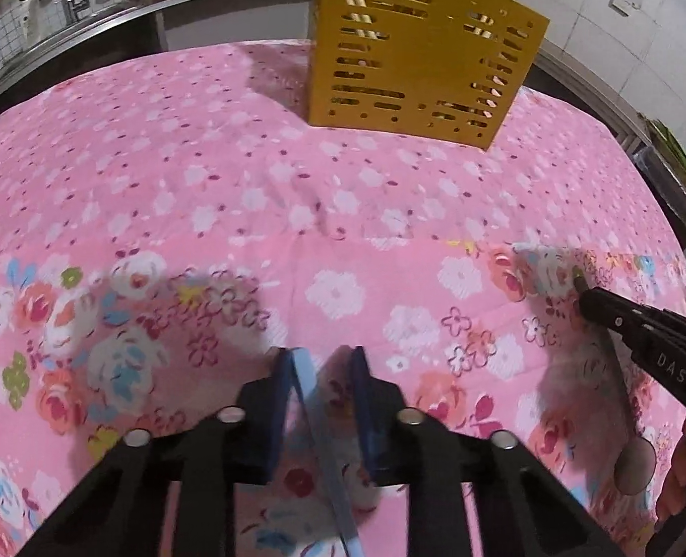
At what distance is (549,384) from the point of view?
5.38 inches

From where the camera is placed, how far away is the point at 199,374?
0.376ft

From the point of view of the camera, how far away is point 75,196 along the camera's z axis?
143mm

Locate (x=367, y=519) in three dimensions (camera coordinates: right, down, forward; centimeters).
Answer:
(1.2, 9.7, 9.7)

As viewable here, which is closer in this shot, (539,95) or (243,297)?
(243,297)

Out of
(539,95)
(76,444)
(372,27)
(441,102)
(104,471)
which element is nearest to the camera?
(104,471)

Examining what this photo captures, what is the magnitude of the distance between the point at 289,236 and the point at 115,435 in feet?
0.413

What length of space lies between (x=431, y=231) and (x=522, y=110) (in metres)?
0.278

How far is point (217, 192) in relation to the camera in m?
0.159

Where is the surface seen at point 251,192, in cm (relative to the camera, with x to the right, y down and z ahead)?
(-5.0, -4.7, 16.2)

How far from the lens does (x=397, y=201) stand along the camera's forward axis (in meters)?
0.175

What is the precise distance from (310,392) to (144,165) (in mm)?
170

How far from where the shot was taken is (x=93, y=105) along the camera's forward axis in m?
0.193

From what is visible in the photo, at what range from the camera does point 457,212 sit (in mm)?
180

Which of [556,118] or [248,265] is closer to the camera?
[248,265]

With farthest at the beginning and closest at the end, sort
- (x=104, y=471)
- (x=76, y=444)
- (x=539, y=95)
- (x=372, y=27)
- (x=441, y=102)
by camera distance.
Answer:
1. (x=539, y=95)
2. (x=441, y=102)
3. (x=372, y=27)
4. (x=76, y=444)
5. (x=104, y=471)

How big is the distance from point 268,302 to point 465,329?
95 millimetres

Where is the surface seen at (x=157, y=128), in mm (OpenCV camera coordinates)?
(-134, -112, 179)

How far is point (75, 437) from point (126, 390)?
0.129 feet

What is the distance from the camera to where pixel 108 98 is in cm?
20.0

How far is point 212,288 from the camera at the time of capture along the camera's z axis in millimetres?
133

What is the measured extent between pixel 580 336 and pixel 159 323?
238 millimetres

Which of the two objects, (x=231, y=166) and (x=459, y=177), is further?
(x=459, y=177)
